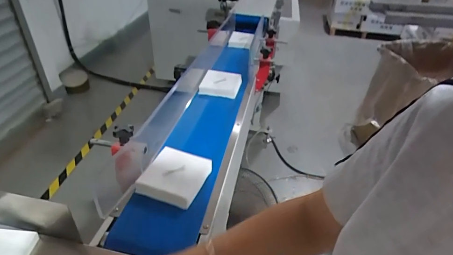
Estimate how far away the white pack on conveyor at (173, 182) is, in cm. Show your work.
Edges: (134, 192), (211, 160)
Actual size ≈ 17.4 cm
Apparent size = √((211 - 134)² + (192 - 160)²) = 83 px
Focal length ≈ 300 px
Distance = focal length × actual size / apparent size = 300 × 17.4 / 83 = 62.9 cm
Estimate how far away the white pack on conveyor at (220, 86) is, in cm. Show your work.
Edges: (201, 81), (240, 87)
Actual size ≈ 12.7 cm
Apparent size = √((240 - 201)² + (87 - 81)²) = 39 px
Distance = focal length × actual size / apparent size = 300 × 12.7 / 39 = 97.7 cm
